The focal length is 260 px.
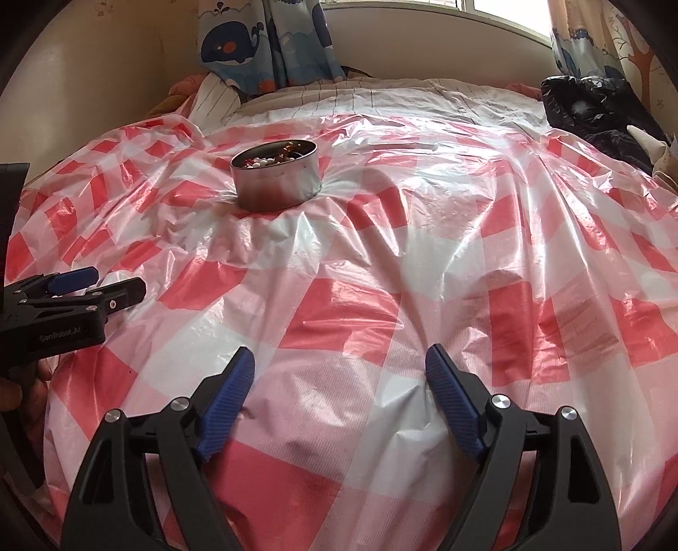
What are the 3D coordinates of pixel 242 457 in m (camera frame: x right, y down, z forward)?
(-0.040, 0.070, 0.084)

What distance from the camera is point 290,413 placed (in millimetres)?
99

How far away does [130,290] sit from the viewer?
133mm

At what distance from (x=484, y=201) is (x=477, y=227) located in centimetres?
4.1

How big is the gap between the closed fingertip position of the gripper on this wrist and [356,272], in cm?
5.4

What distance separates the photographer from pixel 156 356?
11.5cm

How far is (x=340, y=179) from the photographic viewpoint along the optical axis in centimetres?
26.2

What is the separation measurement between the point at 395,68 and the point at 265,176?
98.4 cm

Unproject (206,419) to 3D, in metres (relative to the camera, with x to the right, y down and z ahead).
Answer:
(-0.042, 0.042, 0.066)

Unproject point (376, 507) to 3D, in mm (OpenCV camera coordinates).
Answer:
(13, 83, 70)

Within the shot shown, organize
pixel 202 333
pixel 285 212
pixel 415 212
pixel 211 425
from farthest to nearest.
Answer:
pixel 285 212
pixel 415 212
pixel 202 333
pixel 211 425

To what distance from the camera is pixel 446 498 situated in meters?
0.067

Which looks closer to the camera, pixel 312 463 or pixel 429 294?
pixel 312 463

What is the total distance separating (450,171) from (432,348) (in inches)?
8.00

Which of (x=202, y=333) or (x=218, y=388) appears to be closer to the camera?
(x=218, y=388)

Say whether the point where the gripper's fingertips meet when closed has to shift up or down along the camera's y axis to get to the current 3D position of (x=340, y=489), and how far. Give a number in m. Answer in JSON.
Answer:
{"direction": "down", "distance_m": 0.041}

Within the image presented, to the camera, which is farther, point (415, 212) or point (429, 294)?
point (415, 212)

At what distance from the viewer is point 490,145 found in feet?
0.973

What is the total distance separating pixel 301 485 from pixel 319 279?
114 millimetres

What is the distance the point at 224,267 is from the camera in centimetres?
18.1

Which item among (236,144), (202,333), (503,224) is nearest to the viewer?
(202,333)

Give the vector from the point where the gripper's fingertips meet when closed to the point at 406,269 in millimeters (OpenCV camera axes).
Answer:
(38, -45, 23)

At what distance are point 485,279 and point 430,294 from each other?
0.112 feet

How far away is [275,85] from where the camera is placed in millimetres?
734

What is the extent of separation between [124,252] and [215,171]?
0.528ft

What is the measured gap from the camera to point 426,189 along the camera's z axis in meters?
0.208

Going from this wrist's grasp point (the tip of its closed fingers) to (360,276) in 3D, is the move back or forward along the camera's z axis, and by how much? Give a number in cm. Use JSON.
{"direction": "forward", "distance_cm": 2.8}
